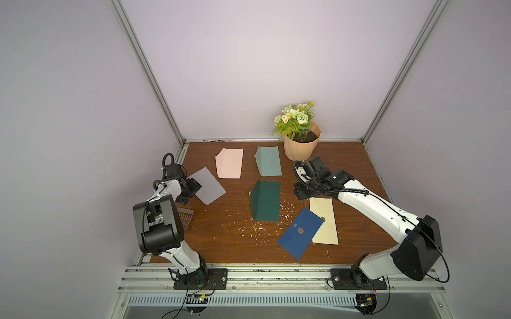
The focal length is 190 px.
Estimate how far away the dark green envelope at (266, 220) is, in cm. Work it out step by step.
Edge pixels: (253, 218), (280, 221)
Physical span ≈ 12.7 cm
Apparent span = √((280 - 253)² + (221 - 218)²) = 27 px
Depth = focal length · physical span / apparent span = 190 · 12.7 / 27 = 89.4 cm
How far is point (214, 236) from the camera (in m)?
0.86
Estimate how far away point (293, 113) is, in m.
0.90
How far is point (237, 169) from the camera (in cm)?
109.6
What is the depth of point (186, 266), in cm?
59.7
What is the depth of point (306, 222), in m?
0.90
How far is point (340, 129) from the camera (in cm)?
118.0
